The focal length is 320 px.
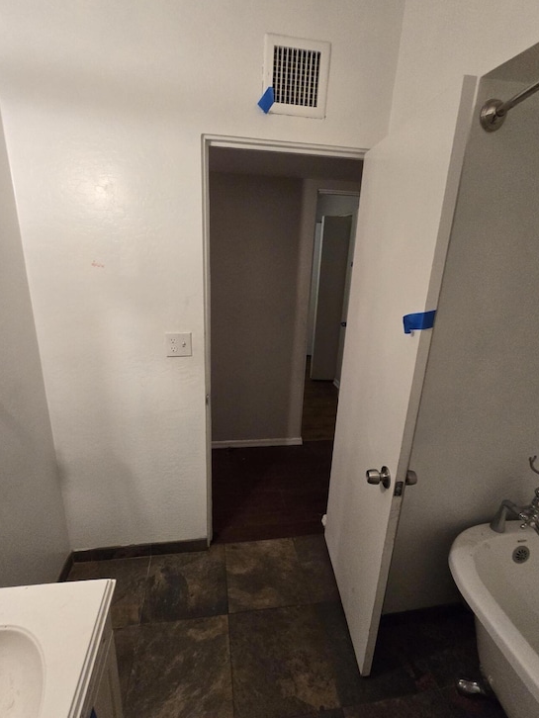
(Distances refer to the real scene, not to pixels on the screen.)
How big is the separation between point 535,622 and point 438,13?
2.13 meters

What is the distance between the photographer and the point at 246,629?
1.37m

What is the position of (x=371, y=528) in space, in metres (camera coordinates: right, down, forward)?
(0.37, 0.61, 1.15)

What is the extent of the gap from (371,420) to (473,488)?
20.2 inches

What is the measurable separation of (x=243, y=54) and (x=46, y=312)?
1.24m

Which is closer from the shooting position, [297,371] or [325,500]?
[325,500]

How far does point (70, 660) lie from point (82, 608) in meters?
0.09

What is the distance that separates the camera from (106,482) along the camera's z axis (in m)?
1.54

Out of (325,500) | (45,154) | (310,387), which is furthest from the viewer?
(310,387)

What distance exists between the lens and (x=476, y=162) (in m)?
0.90

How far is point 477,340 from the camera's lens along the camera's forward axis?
1.08m

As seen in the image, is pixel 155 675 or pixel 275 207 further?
pixel 275 207

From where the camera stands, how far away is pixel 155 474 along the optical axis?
1573 millimetres

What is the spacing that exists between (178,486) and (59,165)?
1.47 m

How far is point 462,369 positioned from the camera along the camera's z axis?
43.4 inches

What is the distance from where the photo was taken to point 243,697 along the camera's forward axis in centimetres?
115

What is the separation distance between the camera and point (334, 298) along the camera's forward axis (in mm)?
3789

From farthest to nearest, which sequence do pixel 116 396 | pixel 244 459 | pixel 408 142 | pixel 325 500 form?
pixel 244 459
pixel 325 500
pixel 116 396
pixel 408 142

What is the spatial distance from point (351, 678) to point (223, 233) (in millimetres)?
2432

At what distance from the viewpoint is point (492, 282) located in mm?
1025

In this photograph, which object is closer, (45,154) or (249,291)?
(45,154)

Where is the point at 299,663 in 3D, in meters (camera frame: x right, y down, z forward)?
(0.12, 1.20, 1.26)

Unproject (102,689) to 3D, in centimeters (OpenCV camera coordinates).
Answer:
(-36, 71, 68)
